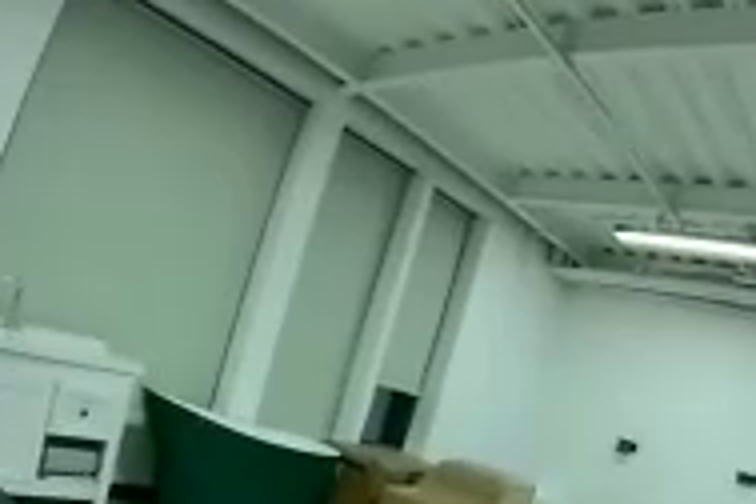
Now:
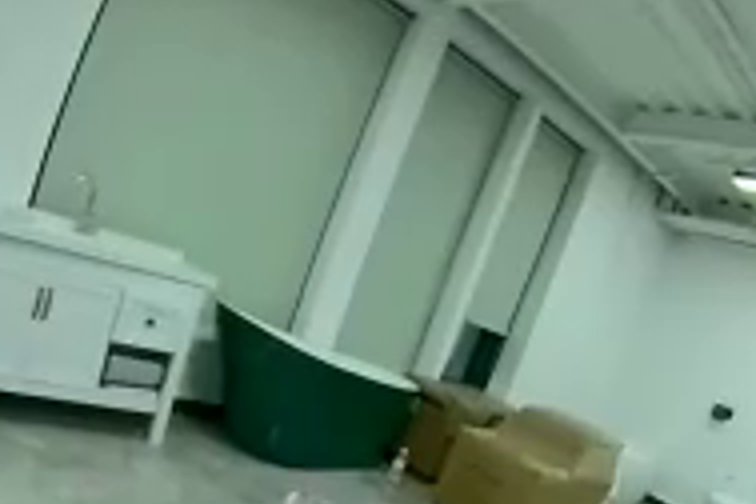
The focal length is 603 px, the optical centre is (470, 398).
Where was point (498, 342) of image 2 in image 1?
[409, 402]
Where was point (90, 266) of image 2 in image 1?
[22, 361]
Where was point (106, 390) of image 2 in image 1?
[44, 480]
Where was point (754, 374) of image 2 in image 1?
[652, 407]
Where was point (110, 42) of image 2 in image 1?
[27, 143]
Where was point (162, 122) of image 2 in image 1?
[79, 217]
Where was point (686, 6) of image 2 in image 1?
[558, 85]
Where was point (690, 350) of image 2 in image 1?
[590, 391]
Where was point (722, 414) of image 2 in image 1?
[626, 447]
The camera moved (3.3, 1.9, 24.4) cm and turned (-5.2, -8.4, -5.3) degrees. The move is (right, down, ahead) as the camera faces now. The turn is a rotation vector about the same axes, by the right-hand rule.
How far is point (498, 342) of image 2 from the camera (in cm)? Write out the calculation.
Match in image 1: (409, 402)
Lens distortion: small
Without the rotation = (409, 402) rotated by (5.2, 8.4, 5.3) degrees = (500, 346)
Parallax in y = 346 - 342 = 4 px, too small to triangulate
Depth by eye ≈ 497.5 cm
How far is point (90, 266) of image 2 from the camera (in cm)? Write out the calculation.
Match in image 1: (22, 361)
Lens distortion: too large to triangulate
Depth by eye ≈ 218.1 cm
